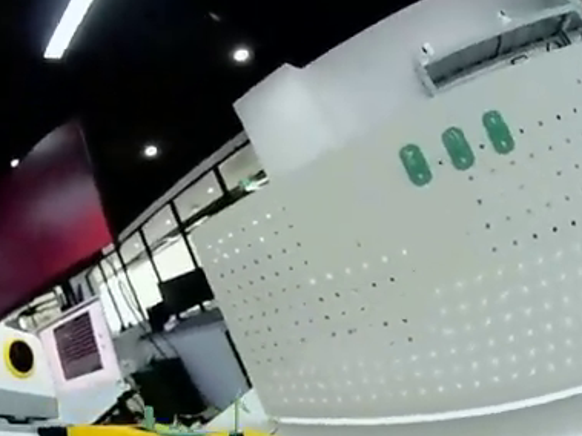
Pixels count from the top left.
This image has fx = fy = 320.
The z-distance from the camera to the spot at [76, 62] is 2.03m.
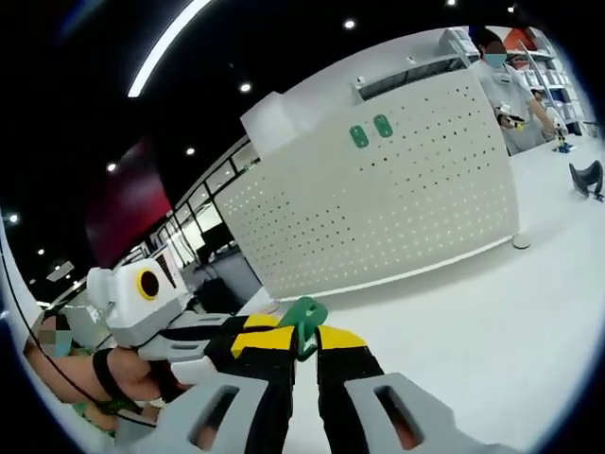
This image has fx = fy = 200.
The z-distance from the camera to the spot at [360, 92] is 1.77m.
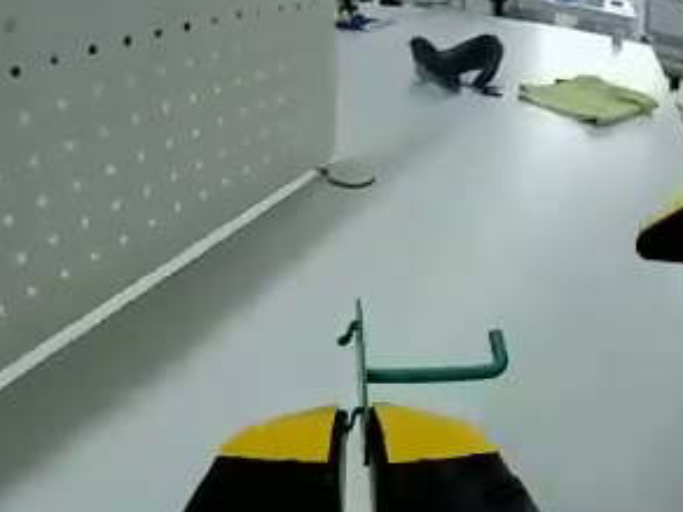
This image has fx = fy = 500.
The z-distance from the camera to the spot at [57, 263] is 0.28m.
